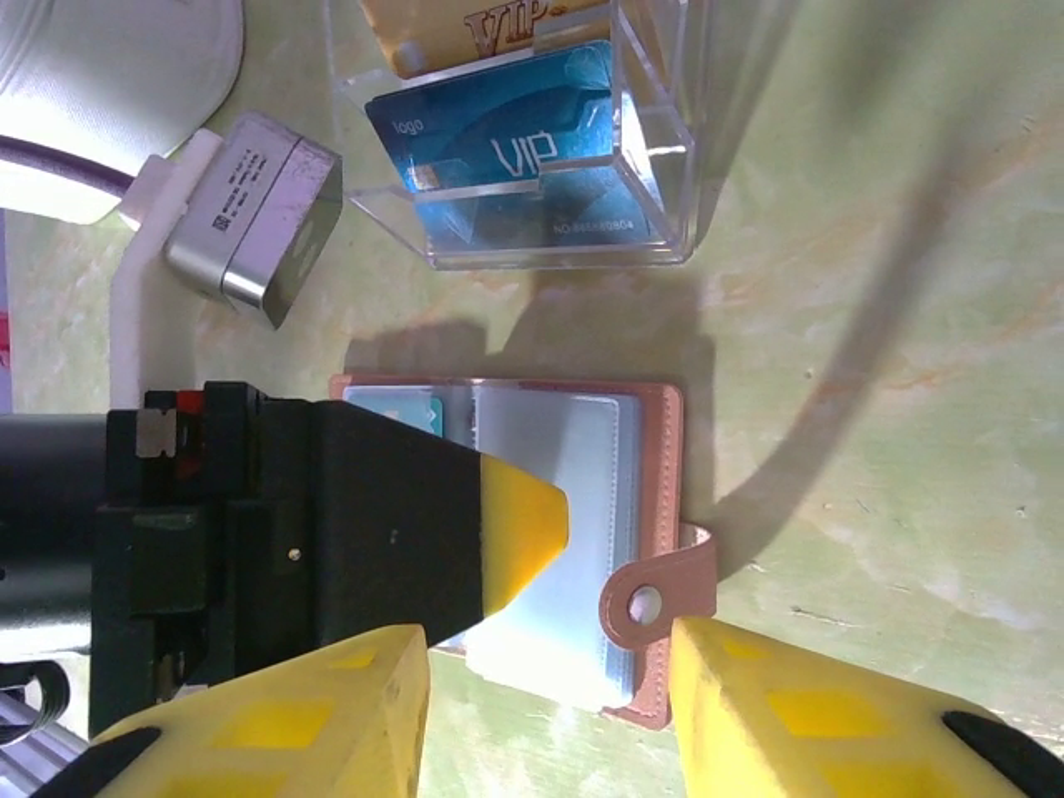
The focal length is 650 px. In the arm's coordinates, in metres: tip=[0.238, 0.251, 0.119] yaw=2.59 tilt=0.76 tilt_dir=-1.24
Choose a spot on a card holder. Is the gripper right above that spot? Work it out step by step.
Card holder: at (582, 482)
Where the gripper would land: (775, 534)
Error right in the picture: about -0.054 m
Error up in the picture: about 0.014 m
Picture right, in the arm's axes = (cos(yaw), sin(yaw)) = (cos(2.59), sin(2.59)) = (-0.852, 0.524)
Picture up, in the arm's axes = (-sin(yaw), cos(yaw)) = (-0.524, -0.852)
Move = error right * picture right + error up * picture up = -0.054 * (-0.852, 0.524) + 0.014 * (-0.524, -0.852) = (0.039, -0.040) m
Goal = tip + move = (0.238, 0.251) + (0.039, -0.040) = (0.277, 0.211) m
Distance to move = sqrt(0.039^2 + (-0.040)^2) = 0.056 m
Lined up (within 0.02 m)? 0.056 >= 0.02, so no
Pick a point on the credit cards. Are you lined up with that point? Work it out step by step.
Credit cards: at (516, 158)
Where the gripper would land: (775, 534)
Error right in the picture: about -0.061 m
Error up in the picture: about 0.110 m
Picture right, in the arm's axes = (cos(yaw), sin(yaw)) = (cos(2.59), sin(2.59)) = (-0.852, 0.524)
Picture up, in the arm's axes = (-sin(yaw), cos(yaw)) = (-0.524, -0.852)
Move = error right * picture right + error up * picture up = -0.061 * (-0.852, 0.524) + 0.110 * (-0.524, -0.852) = (-0.006, -0.126) m
Goal = tip + move = (0.238, 0.251) + (-0.006, -0.126) = (0.232, 0.125) m
Distance to move = sqrt((-0.006)^2 + (-0.126)^2) = 0.126 m
Lined up (within 0.02 m)? 0.126 >= 0.02, so no
